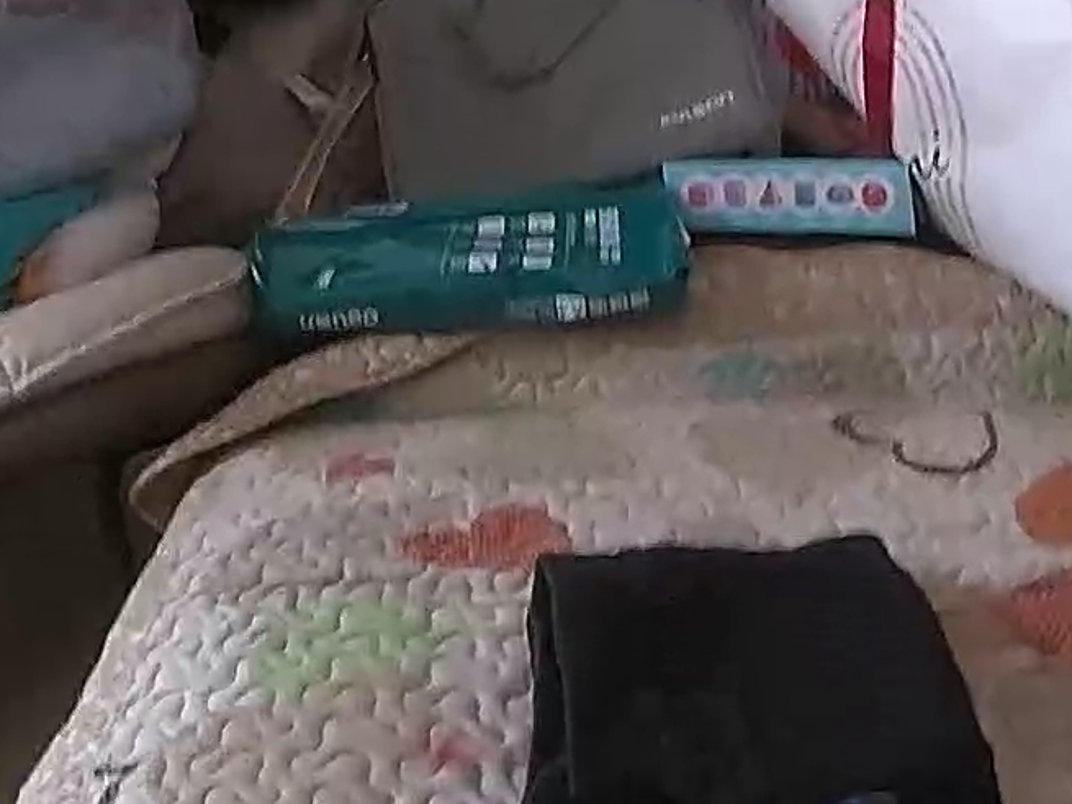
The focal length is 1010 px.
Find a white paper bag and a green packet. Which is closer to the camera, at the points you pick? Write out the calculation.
White paper bag: at (1067, 59), depth: about 51.1 cm
Green packet: at (549, 251), depth: about 72.2 cm
Comparison: 51.1 < 72.2
Closer to the camera: white paper bag
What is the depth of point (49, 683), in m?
1.070
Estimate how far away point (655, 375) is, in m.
0.711
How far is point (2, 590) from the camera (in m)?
1.256
